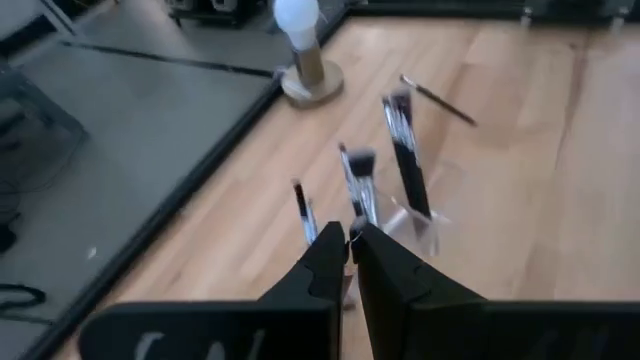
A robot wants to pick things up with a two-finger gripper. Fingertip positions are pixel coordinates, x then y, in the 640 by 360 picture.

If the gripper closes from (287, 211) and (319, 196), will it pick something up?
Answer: Yes

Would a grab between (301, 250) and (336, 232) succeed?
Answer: No

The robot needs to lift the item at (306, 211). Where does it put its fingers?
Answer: [[293, 218], [322, 208]]

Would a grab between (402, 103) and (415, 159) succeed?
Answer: Yes

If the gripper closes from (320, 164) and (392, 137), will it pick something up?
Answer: No

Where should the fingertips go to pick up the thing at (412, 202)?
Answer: [[367, 142], [438, 115]]

